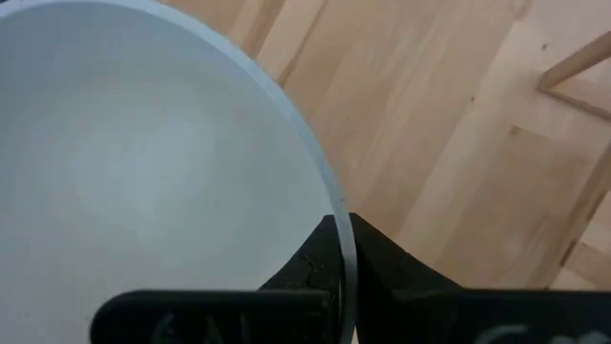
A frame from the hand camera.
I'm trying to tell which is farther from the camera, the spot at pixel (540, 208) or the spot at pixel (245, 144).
spot at pixel (540, 208)
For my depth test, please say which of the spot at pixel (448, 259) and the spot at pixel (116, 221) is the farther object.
spot at pixel (448, 259)
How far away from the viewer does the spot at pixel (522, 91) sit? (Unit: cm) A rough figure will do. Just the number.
31
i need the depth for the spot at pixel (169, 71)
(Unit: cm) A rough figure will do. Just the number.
10
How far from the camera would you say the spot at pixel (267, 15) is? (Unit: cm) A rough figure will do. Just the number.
36
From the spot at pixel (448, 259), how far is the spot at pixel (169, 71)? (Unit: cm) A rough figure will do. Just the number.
31
